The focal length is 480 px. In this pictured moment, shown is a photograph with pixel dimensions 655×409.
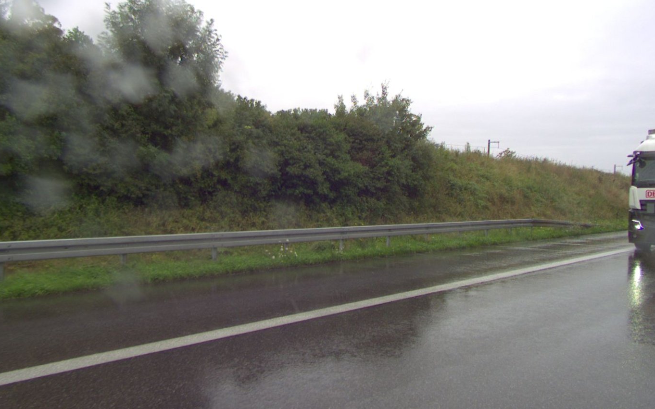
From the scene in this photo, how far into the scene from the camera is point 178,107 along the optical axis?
1345cm

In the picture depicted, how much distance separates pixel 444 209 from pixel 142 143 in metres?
14.6

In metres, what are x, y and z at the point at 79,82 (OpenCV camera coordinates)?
(-6.25, -2.96, 11.45)

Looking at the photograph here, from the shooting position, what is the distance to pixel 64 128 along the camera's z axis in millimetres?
11336

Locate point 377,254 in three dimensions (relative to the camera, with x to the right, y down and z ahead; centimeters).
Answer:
(132, 130, 1302)

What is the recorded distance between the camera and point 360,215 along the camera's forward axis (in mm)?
18557

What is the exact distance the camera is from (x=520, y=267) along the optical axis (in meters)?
11.1

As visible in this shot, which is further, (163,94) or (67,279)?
(163,94)

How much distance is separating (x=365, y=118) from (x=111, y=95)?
10931 mm

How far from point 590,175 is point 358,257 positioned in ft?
133

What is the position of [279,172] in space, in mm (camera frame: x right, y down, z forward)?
(-1561, -991, 15346)

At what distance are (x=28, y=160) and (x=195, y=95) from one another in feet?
16.7

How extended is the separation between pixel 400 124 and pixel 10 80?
15265 mm

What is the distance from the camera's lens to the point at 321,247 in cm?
1243

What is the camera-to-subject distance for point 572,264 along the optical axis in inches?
468

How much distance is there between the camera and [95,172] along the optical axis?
11740 mm

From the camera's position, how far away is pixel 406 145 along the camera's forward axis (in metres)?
21.5

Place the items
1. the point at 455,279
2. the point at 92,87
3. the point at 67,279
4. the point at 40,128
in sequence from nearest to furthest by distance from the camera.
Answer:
the point at 67,279 < the point at 455,279 < the point at 40,128 < the point at 92,87

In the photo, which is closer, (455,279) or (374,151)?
(455,279)

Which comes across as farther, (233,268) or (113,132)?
(113,132)

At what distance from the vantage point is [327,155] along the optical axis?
17905 millimetres

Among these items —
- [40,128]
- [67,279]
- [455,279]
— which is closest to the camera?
[67,279]

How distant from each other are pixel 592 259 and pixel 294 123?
9.79 metres
